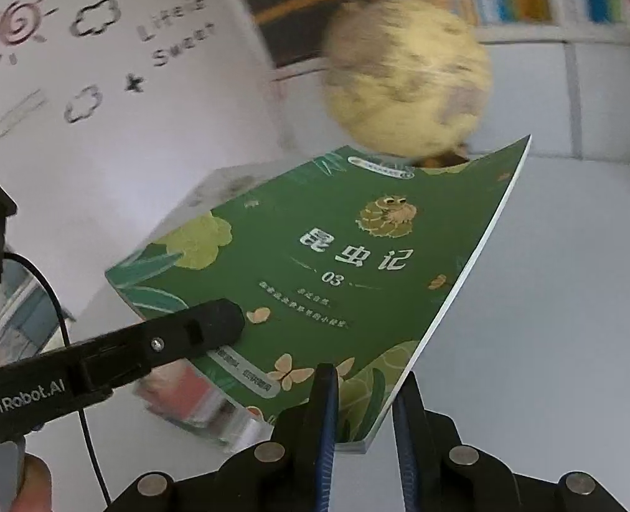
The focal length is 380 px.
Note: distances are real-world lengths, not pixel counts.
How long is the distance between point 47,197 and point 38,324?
521 mm

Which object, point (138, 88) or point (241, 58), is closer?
point (138, 88)

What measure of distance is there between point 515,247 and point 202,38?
1.88m

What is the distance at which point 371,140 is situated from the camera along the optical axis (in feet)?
1.29

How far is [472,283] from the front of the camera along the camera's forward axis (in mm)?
357

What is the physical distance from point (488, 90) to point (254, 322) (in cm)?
35.0

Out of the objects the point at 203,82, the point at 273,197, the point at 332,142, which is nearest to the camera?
the point at 273,197

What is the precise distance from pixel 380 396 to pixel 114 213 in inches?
64.88

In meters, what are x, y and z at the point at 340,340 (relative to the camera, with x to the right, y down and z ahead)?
(0.010, 0.032, 0.142)

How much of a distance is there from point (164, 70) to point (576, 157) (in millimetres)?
1723

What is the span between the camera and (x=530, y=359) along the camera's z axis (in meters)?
0.27

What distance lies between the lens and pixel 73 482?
0.36m

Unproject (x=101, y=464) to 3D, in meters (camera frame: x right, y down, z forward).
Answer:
(-0.275, 0.248, 0.369)

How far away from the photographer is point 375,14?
32.9 centimetres

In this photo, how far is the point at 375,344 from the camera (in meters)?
0.13

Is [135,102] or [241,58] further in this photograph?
[241,58]

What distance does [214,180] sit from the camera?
866 millimetres

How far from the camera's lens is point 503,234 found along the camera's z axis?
1.273 feet

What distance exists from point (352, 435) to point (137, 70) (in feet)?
5.93

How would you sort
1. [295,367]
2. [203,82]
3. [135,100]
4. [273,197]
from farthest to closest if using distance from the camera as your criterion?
[203,82] → [135,100] → [273,197] → [295,367]

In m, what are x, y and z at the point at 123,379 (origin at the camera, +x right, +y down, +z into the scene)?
(-0.071, 0.043, 0.121)

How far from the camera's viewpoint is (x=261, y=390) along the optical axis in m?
0.14

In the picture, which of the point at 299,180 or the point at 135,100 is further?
the point at 135,100
